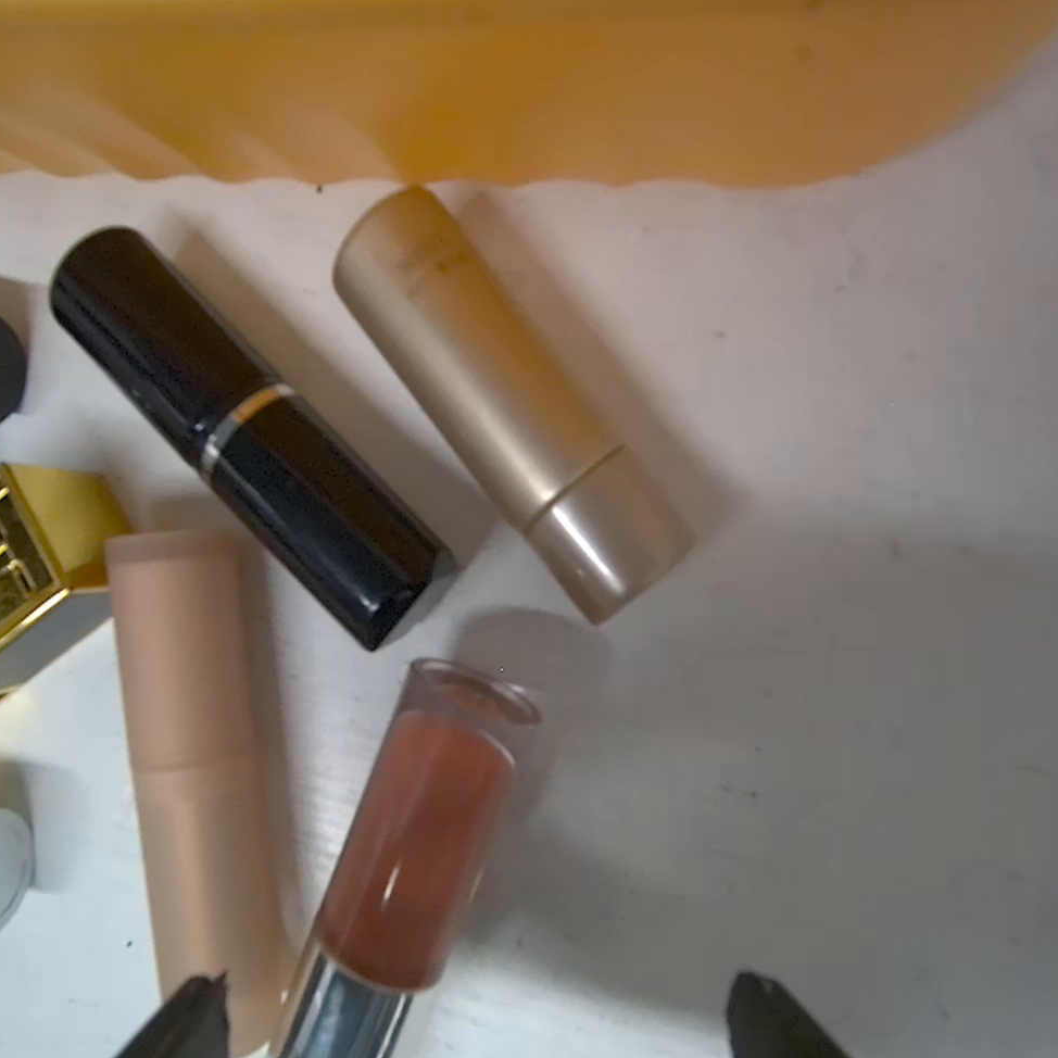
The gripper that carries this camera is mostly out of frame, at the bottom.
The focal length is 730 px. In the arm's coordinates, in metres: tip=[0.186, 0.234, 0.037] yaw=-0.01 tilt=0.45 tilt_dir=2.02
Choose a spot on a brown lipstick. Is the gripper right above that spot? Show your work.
Brown lipstick: at (418, 848)
Where the gripper would land: (509, 901)
Gap right in the image: about -0.010 m
Gap up in the image: about 0.016 m
Image right, in the arm's axes = (cos(yaw), sin(yaw)) = (cos(-0.01), sin(-0.01)) = (1.000, -0.010)
Image up, in the arm's axes = (-sin(yaw), cos(yaw)) = (0.010, 1.000)
Move = gap right * image right + gap up * image up = -0.010 * (1.000, -0.010) + 0.016 * (0.010, 1.000) = (-0.010, 0.016) m
Goal = tip + move = (0.186, 0.234) + (-0.010, 0.016) = (0.176, 0.250) m
Length of the move = sqrt((-0.010)^2 + 0.016^2) = 0.019 m
Lined up (within 0.02 m)? 0.019 < 0.02, so yes
